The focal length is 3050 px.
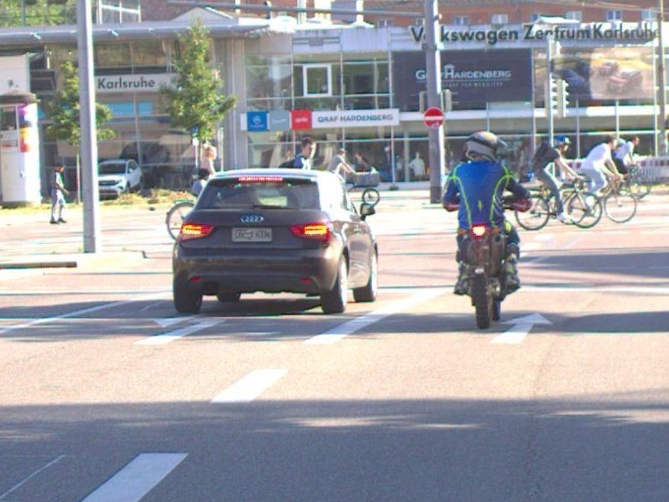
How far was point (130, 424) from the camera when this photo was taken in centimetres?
1773

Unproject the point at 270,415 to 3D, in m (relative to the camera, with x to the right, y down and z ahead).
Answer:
(-0.38, 0.98, 18.40)

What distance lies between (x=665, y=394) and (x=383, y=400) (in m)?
1.86

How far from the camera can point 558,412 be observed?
18.6 meters

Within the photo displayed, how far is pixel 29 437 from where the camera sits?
1698cm

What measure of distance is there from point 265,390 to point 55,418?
2.26 m

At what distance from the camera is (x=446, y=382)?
20875 mm

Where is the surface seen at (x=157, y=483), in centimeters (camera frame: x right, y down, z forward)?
(-85, 110, 1454)

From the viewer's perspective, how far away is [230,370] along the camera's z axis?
72.1 feet

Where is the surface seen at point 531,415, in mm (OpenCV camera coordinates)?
(1187, 983, 18409)

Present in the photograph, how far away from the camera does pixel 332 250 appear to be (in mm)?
29511

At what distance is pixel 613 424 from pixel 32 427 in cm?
337

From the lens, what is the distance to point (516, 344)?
24.7 meters

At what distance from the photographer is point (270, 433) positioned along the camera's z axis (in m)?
17.1

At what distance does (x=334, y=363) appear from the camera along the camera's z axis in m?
22.8
